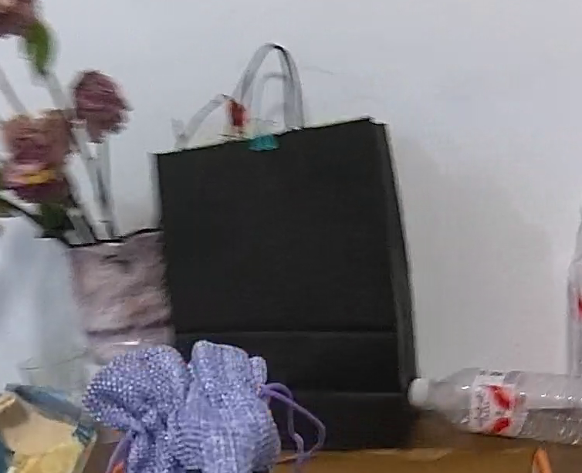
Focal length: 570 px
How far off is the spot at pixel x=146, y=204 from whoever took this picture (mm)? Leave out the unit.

761

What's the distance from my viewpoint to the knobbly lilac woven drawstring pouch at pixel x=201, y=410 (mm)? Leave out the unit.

148

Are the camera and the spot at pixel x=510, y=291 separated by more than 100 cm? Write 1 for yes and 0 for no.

0

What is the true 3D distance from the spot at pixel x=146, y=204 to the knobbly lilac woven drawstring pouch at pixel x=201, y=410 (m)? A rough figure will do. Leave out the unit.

0.64

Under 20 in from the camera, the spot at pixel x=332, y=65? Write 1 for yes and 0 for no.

0

